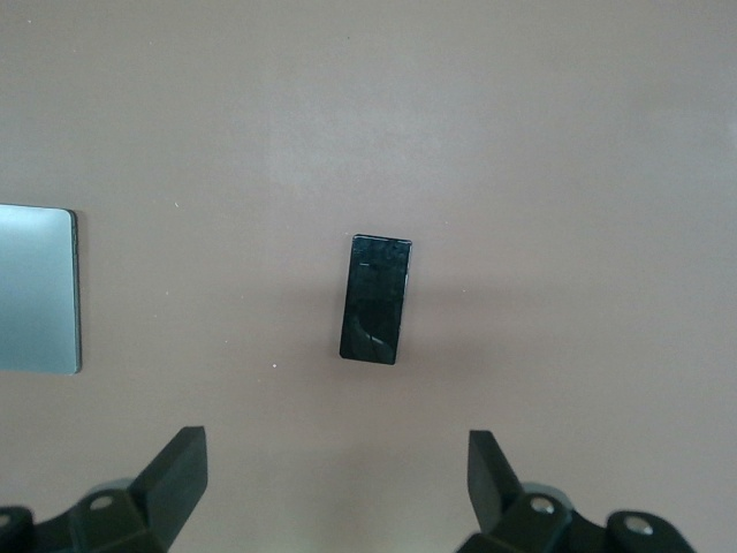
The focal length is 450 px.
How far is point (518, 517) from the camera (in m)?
0.101
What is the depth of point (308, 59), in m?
0.516
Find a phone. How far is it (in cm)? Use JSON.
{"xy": [380, 259], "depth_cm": 54.3}
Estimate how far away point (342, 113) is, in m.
0.525
